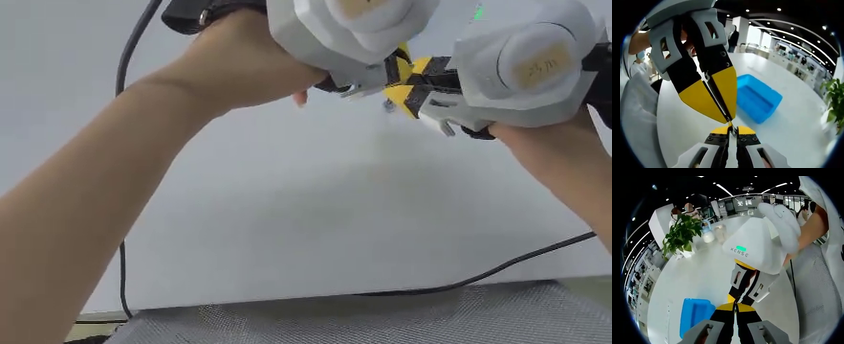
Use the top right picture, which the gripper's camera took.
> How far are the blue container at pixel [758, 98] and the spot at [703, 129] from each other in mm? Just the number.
215
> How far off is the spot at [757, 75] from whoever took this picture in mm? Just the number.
435
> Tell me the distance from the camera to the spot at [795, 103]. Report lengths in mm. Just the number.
270
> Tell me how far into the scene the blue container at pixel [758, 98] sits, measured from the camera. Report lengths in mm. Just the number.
269
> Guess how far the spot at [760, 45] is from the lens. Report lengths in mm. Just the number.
4189
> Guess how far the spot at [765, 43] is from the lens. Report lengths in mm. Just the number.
4204
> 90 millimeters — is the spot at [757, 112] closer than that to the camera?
nope
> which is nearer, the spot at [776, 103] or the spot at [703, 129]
spot at [703, 129]
